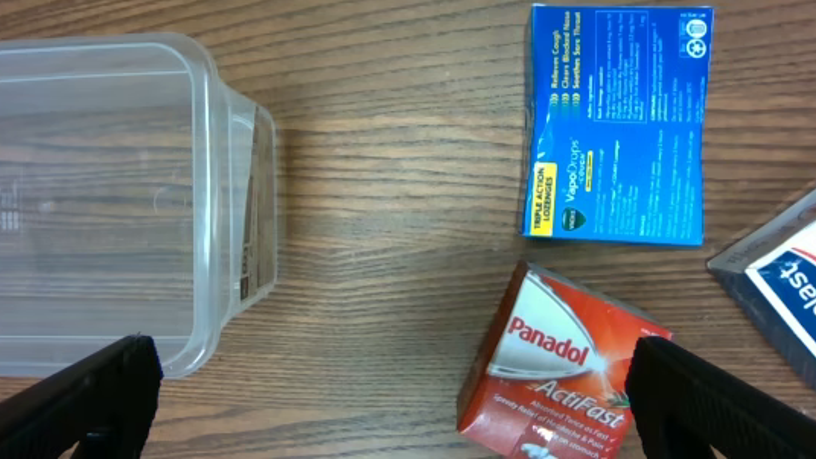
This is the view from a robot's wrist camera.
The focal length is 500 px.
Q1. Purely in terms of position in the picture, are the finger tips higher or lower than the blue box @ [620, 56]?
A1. lower

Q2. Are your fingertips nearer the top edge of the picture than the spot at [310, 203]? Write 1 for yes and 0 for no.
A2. 0

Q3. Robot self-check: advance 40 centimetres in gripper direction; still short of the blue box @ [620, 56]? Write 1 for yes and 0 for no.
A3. 0

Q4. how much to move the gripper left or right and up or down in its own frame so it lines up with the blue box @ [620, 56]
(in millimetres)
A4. right by 108, up by 29

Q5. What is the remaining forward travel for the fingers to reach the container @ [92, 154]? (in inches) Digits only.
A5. 8.2

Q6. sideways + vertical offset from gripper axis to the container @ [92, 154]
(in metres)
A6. left by 0.183, down by 0.038

